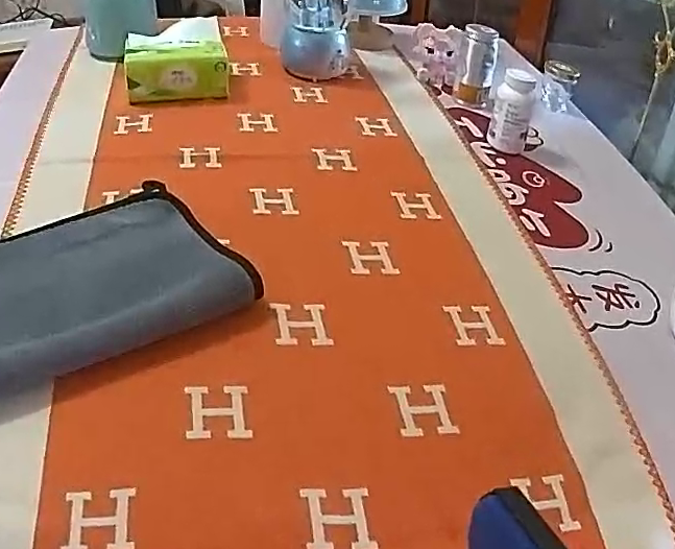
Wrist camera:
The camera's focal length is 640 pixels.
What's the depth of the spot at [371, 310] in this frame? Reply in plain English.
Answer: In camera coordinates, the spot at [371, 310] has a depth of 538 millimetres.
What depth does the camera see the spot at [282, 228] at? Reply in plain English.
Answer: In camera coordinates, the spot at [282, 228] has a depth of 612 millimetres.
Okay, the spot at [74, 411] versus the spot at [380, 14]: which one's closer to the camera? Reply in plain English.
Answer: When the spot at [74, 411] and the spot at [380, 14] are compared by distance to the camera, the closer is the spot at [74, 411].
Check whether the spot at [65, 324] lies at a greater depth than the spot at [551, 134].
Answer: no
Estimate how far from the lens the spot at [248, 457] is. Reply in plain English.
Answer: The z-distance from the camera to the spot at [248, 457] is 410 millimetres.
